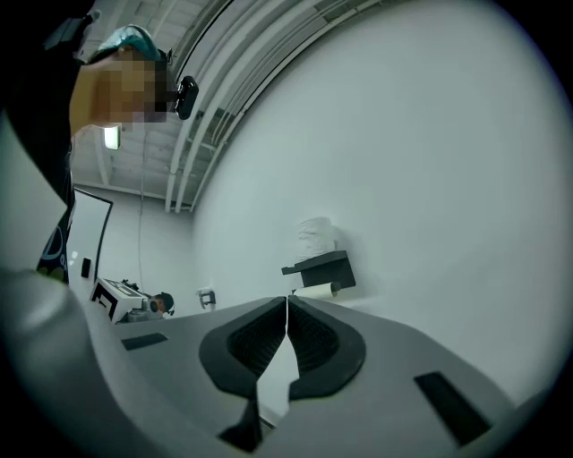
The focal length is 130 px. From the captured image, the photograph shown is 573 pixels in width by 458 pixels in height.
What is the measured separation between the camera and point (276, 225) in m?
0.565

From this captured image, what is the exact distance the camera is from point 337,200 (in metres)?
0.387

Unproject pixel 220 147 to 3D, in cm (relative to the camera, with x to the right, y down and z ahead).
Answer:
(-71.0, -85.9, 122.4)

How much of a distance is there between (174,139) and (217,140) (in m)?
0.709

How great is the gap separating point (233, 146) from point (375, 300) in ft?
4.938

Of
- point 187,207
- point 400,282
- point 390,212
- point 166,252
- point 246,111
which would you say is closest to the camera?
point 400,282

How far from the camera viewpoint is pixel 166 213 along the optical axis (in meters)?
1.827

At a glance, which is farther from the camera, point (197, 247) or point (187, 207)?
point (187, 207)

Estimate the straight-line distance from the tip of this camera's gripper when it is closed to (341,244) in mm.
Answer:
302

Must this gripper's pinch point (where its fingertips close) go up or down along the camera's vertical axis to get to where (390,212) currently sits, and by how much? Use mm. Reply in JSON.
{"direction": "up", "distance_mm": 91}

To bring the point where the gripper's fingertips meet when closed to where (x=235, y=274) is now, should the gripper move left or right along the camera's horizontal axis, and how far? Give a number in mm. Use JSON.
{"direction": "left", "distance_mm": 309}

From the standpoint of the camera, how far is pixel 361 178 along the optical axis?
0.342 metres

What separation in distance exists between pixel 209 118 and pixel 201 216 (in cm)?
116.4

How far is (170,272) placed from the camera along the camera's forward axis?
152.7 centimetres

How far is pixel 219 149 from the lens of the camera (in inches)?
49.17

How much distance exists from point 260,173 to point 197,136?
1046 millimetres

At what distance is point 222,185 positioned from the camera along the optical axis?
115.7cm

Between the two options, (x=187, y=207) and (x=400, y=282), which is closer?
(x=400, y=282)

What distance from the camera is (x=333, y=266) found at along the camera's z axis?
1.207ft

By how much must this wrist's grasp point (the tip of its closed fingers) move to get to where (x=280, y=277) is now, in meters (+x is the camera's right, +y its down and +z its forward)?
(-0.021, 0.141, 0.404)

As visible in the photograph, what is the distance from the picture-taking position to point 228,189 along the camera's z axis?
1.017 meters

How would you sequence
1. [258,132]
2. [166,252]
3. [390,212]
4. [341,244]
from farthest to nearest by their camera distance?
[166,252] → [258,132] → [341,244] → [390,212]

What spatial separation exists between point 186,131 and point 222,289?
1.506 metres

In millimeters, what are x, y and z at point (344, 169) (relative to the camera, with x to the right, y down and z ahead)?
(173, -181, 381)

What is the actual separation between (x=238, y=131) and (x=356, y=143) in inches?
49.00

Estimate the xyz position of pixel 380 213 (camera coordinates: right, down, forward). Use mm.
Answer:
(231, -37, 301)

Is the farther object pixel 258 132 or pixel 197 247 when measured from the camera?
pixel 197 247
